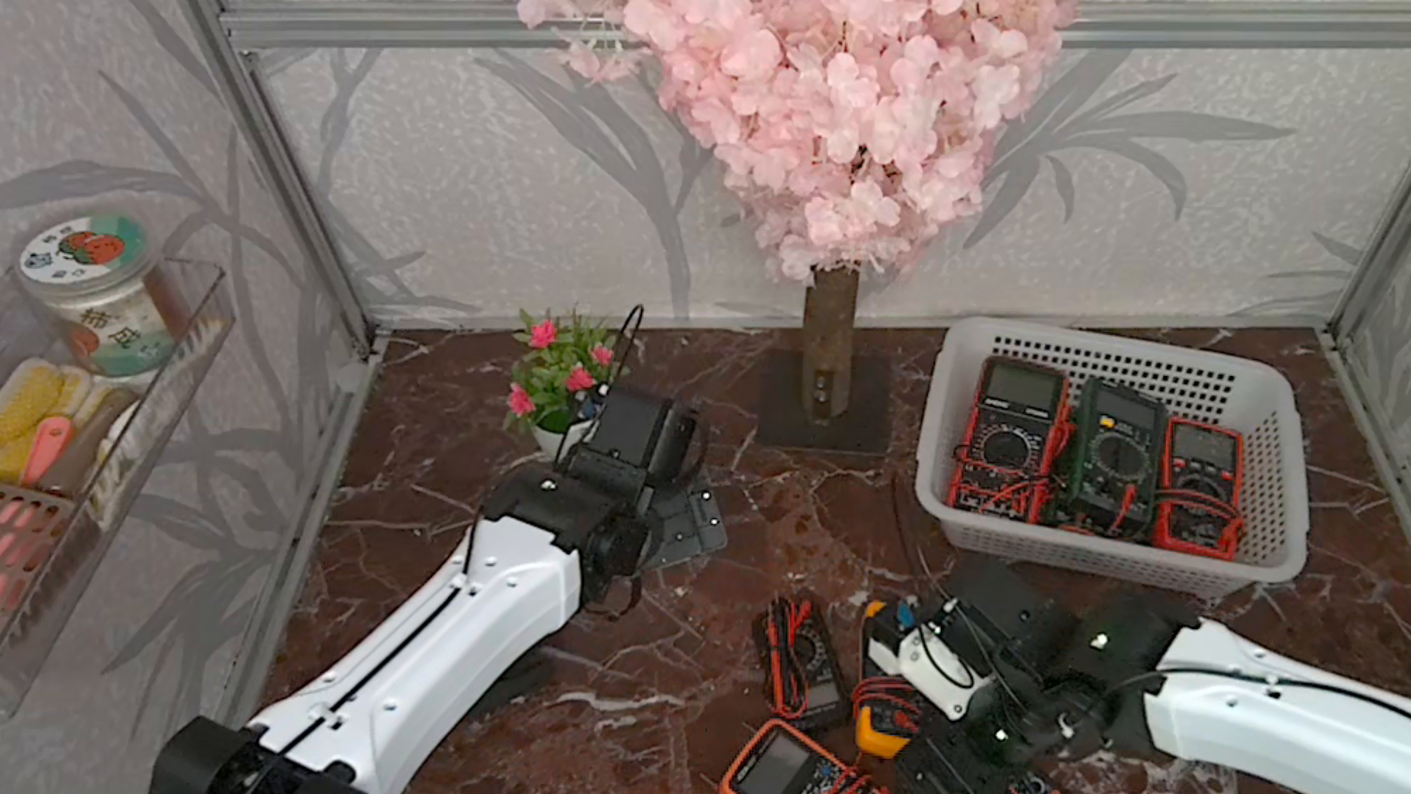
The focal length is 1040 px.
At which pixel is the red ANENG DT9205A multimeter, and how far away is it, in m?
(1011, 458), 1.003 m
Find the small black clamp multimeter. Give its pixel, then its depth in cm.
(801, 675), 90.6 cm
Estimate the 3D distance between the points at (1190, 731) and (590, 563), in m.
0.340
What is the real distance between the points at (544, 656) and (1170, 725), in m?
0.604
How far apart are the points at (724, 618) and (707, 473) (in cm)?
22.2
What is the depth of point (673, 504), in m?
0.791
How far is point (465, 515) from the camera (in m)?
1.069
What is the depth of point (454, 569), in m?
0.551
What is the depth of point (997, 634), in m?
0.631
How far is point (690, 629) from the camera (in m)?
0.982
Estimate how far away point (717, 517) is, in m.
0.819
